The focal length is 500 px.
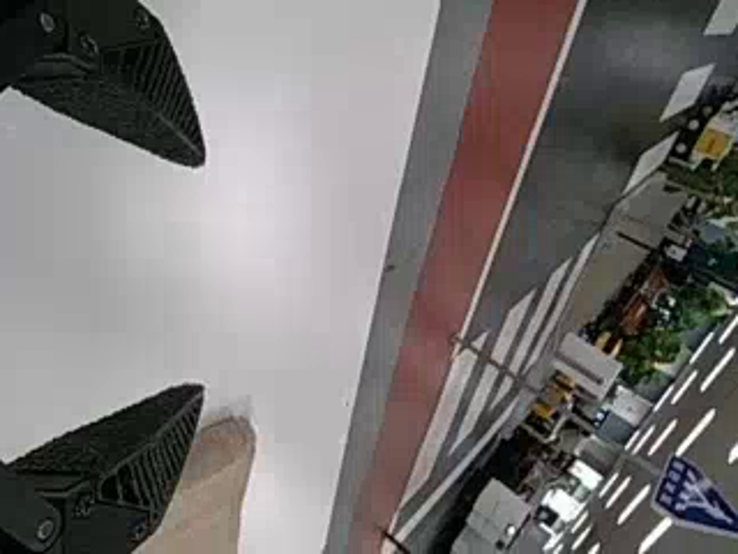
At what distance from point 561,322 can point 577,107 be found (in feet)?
14.72

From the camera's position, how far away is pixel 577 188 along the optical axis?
430.0cm

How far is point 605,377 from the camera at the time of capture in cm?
697.5

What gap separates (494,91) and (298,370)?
6.806 ft

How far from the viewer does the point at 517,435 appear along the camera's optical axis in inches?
355.44

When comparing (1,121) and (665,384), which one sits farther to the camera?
(665,384)

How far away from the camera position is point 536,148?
300.5cm

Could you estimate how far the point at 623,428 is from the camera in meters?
12.47

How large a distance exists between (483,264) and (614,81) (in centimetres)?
171.5

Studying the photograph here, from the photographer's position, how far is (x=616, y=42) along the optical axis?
3.16 meters

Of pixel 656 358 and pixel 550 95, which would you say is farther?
pixel 656 358

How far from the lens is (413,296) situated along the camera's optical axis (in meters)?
2.68

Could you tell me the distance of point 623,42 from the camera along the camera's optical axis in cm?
327.1

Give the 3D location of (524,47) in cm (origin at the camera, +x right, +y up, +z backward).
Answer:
(71.0, 104.5, -222.2)

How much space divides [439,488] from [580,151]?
4604 mm

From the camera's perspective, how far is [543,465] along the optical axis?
922.8 centimetres

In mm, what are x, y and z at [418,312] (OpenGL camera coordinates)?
(288, -205, -2855)

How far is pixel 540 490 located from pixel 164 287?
32.971ft

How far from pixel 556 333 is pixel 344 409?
7.40 m

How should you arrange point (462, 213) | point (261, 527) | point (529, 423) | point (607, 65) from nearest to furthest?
point (261, 527)
point (462, 213)
point (607, 65)
point (529, 423)

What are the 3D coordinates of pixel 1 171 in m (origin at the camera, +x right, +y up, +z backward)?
(-0.147, 0.042, -0.206)

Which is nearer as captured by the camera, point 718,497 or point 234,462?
point 234,462

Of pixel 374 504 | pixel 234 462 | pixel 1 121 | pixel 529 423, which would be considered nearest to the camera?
pixel 1 121
